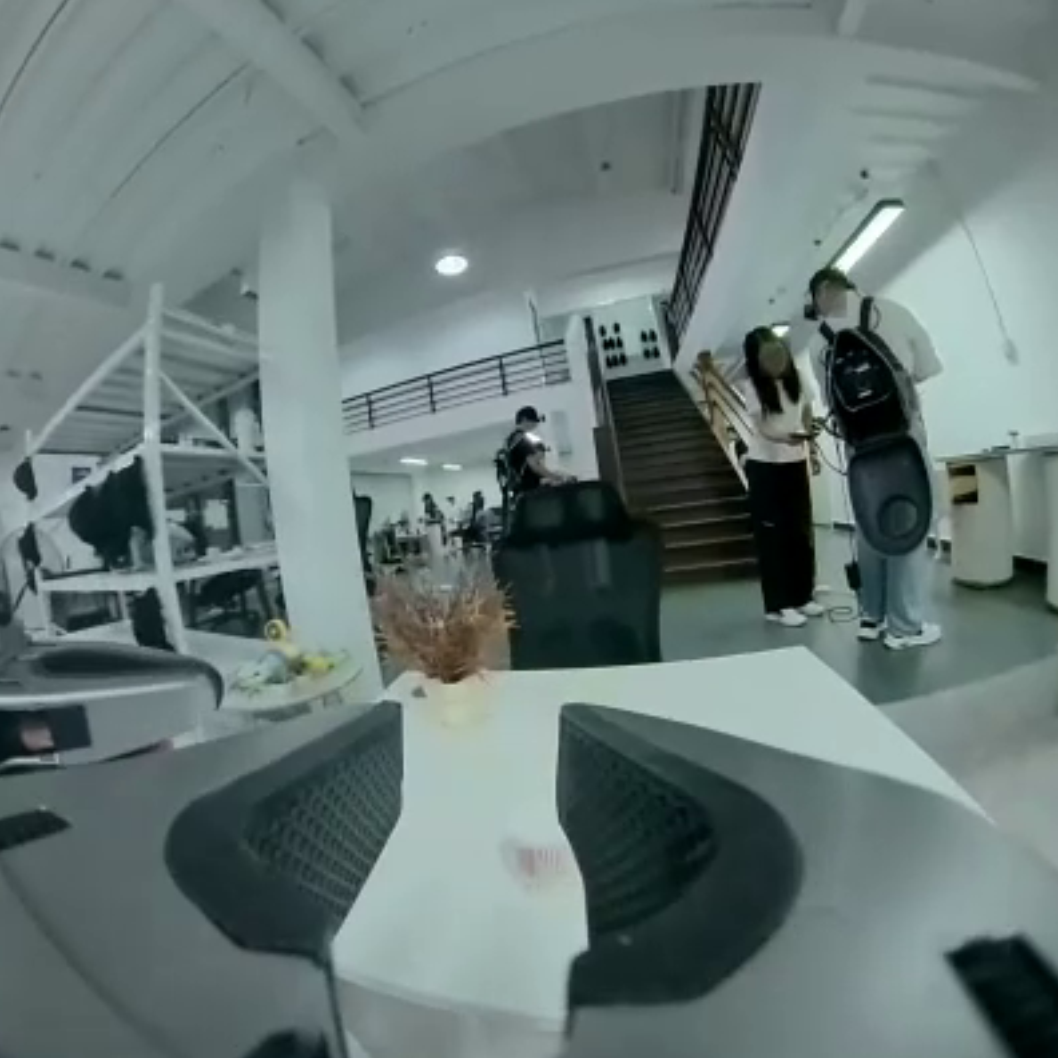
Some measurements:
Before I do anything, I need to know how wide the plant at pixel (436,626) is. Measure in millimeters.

Roughly 201 mm

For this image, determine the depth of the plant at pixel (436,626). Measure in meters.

Roughly 0.540 m

